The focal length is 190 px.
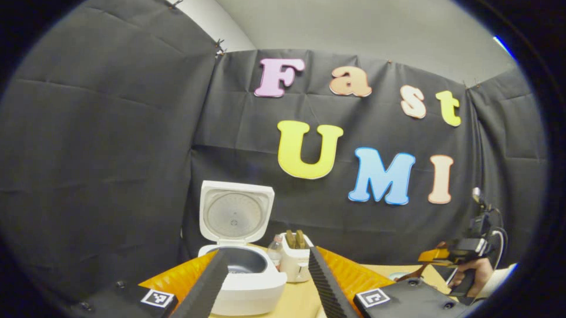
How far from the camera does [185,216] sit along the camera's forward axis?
101.7 cm

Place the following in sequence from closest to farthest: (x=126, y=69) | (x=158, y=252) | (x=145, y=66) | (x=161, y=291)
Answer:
(x=161, y=291) < (x=126, y=69) < (x=145, y=66) < (x=158, y=252)

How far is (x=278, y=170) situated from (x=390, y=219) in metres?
0.708

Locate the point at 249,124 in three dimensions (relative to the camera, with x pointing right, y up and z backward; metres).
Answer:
(-0.195, 0.234, -1.087)

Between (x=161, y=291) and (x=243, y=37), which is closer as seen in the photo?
(x=161, y=291)

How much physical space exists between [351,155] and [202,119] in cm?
94.2

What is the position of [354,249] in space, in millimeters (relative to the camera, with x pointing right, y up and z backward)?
(409, -559, -876)

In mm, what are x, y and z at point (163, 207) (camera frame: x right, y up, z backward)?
(-652, -302, -843)

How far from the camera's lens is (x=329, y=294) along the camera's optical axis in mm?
79

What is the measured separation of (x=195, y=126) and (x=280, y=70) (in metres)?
0.711

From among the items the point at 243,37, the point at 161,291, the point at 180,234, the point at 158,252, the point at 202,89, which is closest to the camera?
the point at 161,291

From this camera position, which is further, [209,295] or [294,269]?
[294,269]

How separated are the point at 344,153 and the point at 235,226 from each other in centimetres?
67.7

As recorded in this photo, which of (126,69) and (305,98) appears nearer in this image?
(126,69)

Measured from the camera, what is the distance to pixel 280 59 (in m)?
1.154

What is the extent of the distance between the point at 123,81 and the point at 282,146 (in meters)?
0.927

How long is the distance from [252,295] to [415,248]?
101.0 centimetres

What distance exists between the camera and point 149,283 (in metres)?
0.063

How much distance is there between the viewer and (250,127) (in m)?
1.082

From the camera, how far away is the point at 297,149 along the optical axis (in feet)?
3.293

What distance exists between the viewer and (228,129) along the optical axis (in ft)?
3.598

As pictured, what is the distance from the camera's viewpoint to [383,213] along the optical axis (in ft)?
2.864

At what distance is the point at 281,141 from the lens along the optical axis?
1027 mm
